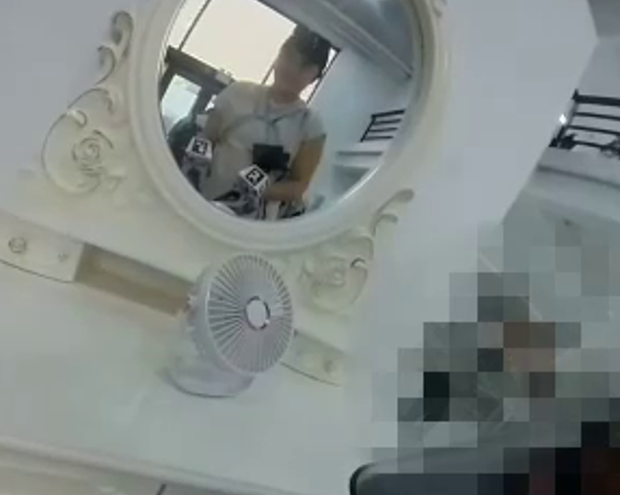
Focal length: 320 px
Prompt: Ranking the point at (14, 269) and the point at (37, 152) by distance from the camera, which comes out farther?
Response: The point at (37, 152).

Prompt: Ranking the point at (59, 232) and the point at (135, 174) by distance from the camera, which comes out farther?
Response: The point at (135, 174).

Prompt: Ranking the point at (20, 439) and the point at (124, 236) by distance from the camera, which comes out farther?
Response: The point at (124, 236).

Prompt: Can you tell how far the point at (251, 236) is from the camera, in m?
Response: 0.609 metres.

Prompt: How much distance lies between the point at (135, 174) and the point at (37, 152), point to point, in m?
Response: 0.174 metres.

